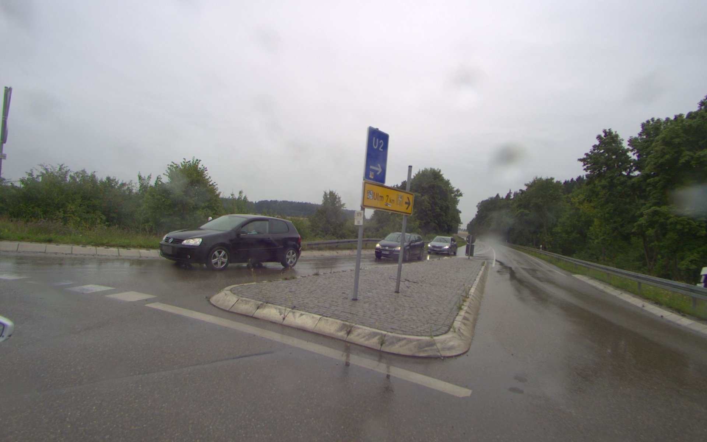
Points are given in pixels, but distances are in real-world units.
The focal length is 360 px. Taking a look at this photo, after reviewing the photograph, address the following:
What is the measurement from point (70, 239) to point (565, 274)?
2280 centimetres

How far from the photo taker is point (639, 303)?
11.8m

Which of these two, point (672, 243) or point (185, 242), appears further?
point (672, 243)

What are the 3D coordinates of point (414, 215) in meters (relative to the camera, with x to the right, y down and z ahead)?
(1.19, -0.29, 7.33)

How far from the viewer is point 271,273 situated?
960cm

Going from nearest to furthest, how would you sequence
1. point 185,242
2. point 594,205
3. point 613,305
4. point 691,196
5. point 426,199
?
point 185,242 → point 613,305 → point 691,196 → point 594,205 → point 426,199

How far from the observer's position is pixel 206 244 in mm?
8736

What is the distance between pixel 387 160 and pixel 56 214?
15.5m

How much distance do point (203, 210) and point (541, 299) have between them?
1666 centimetres

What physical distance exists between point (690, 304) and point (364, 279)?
32.1ft

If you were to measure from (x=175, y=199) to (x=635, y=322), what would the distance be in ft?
60.4

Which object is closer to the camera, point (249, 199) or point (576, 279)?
point (576, 279)

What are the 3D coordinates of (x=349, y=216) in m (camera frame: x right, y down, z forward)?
(-0.67, -1.53, 40.59)

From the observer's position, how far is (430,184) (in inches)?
2975

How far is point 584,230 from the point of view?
45826 millimetres

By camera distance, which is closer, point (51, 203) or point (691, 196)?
point (51, 203)

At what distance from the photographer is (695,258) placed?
20.8m

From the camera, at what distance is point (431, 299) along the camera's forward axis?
7320 millimetres

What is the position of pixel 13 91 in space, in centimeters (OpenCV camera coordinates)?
(-877, -344, 931)

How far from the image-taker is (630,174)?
30.6 metres

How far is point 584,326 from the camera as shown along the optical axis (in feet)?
24.2

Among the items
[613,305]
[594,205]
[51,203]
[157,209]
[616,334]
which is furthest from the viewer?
[594,205]

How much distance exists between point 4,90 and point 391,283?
10859 millimetres
